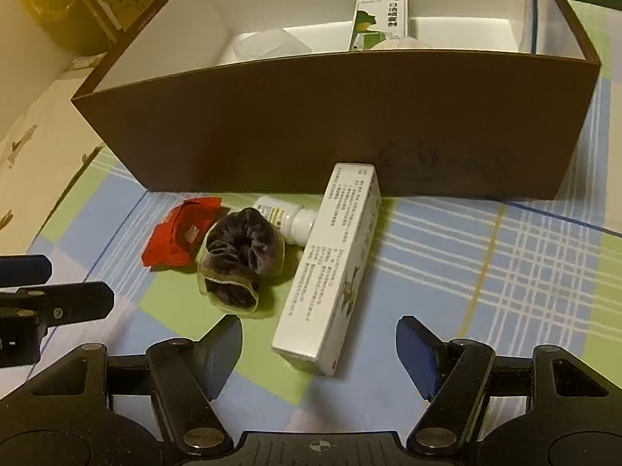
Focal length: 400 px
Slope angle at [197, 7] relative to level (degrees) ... 90°
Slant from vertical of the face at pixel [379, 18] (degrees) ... 89°
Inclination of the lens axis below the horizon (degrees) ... 56°
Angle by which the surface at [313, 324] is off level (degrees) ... 3°
